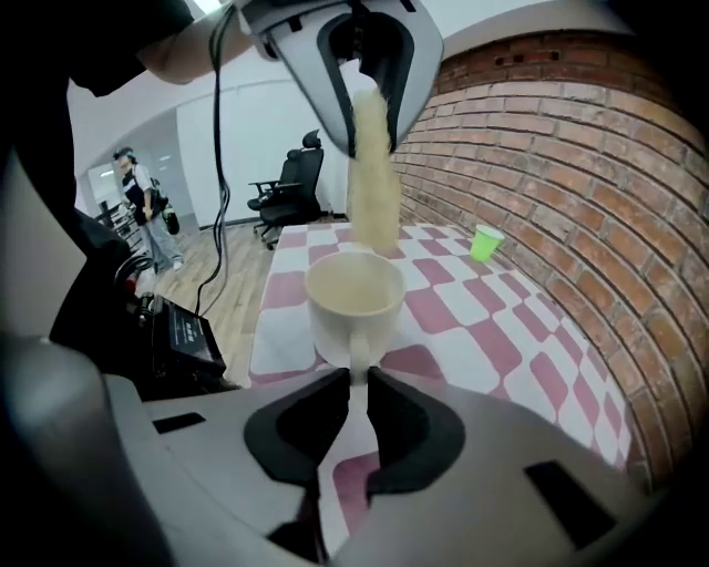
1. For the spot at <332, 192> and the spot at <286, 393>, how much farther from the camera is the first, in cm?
238.7 centimetres
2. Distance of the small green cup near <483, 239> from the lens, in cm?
34.0 centimetres
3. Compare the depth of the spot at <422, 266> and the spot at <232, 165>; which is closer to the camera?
The spot at <422, 266>
